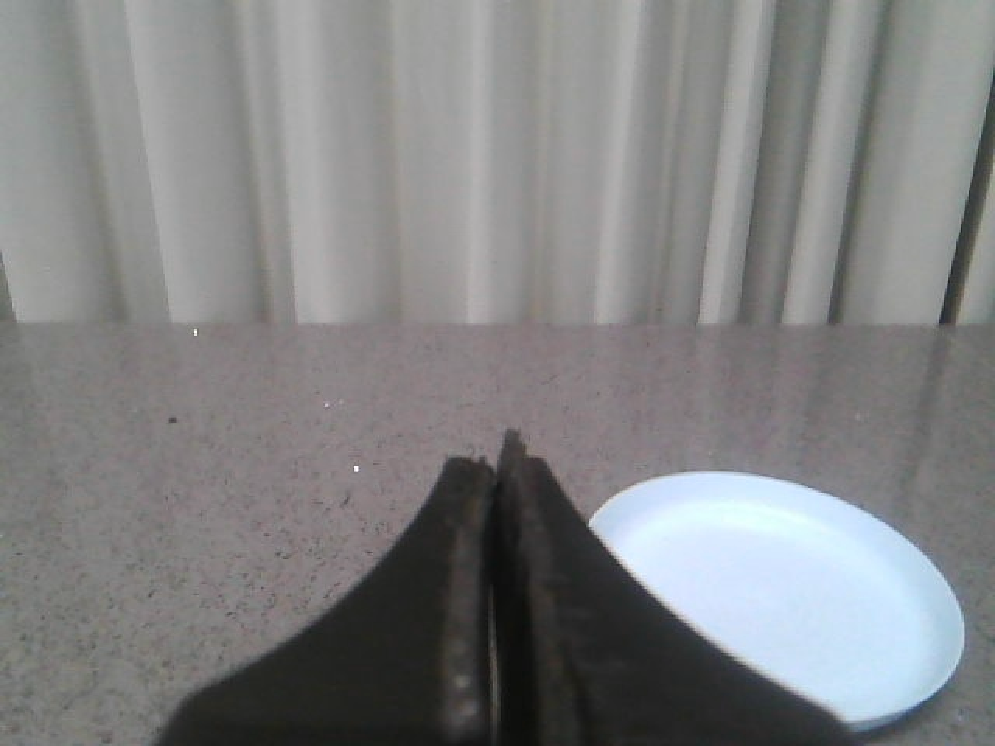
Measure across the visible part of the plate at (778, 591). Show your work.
Real size: about 18.6 cm
Edges: (642, 482), (950, 678)
Size in the image = sqrt((950 - 642)^2 + (678 - 482)^2) = 365 px
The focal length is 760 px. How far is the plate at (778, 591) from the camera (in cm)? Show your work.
Depth = focal length * real size / size in the image = 760 * 18.6 / 365 = 38.7 cm
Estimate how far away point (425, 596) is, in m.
0.077
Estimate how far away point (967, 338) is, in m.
0.743
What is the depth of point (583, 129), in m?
0.713
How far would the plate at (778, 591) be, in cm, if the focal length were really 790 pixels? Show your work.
Depth = focal length * real size / size in the image = 790 * 18.6 / 365 = 40.3 cm
